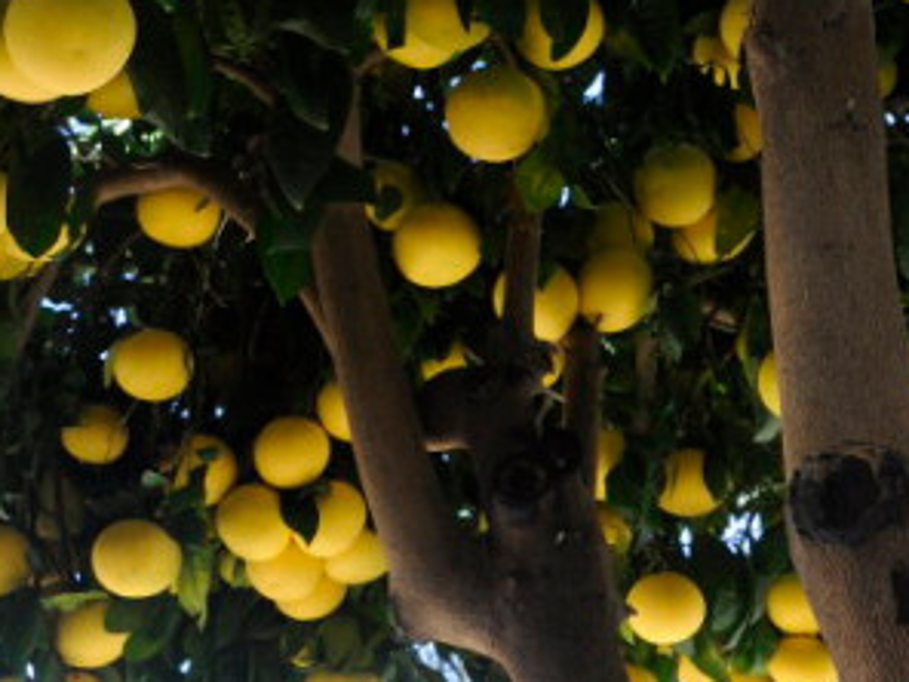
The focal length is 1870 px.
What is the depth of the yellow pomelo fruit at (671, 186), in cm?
200.2
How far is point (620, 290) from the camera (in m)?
2.045
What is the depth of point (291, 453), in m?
2.133
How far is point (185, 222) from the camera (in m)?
1.989
